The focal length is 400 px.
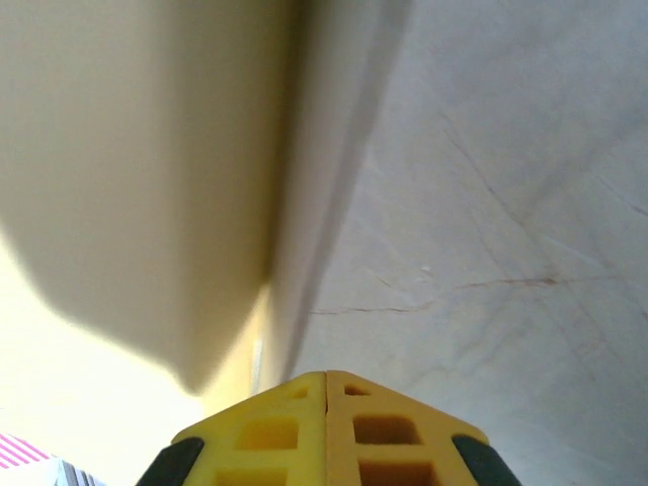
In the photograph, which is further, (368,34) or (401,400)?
(368,34)

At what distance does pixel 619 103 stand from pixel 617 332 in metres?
0.049

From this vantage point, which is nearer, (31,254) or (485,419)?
(485,419)

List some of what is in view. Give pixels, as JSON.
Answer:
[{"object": "box wall", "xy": [132, 182]}]

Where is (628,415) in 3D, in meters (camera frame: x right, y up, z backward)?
(0.062, -0.034, -0.079)

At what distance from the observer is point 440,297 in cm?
11.5

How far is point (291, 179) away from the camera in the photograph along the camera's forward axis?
180mm

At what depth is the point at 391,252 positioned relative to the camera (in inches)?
5.18

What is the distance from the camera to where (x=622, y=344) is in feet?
0.265

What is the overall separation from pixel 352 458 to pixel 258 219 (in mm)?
130

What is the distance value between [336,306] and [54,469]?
2.320 feet

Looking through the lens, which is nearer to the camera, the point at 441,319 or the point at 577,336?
the point at 577,336

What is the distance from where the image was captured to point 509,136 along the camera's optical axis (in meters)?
0.104

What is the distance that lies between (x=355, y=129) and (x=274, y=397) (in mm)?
106

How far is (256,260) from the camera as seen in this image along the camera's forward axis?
0.181 meters

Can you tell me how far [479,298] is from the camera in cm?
10.6

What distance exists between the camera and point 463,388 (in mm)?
107

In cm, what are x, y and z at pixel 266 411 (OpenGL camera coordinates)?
(-1.0, -3.0, -7.2)
